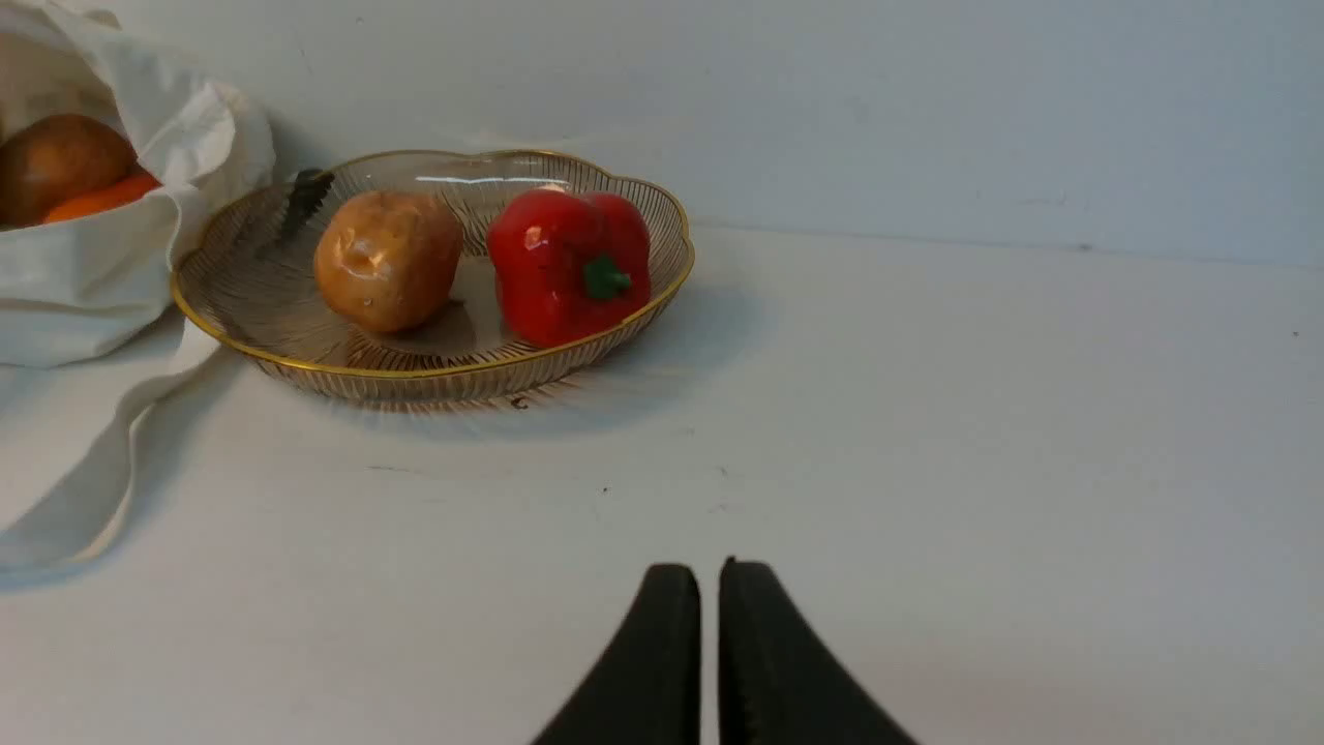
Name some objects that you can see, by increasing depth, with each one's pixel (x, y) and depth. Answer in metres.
red bell pepper: [569, 267]; 0.416 m
brown potato: [386, 262]; 0.420 m
white cloth bag: [74, 290]; 0.423 m
glass bowl with gold rim: [248, 284]; 0.472 m
brown potato: [56, 159]; 0.510 m
orange carrot: [128, 190]; 0.516 m

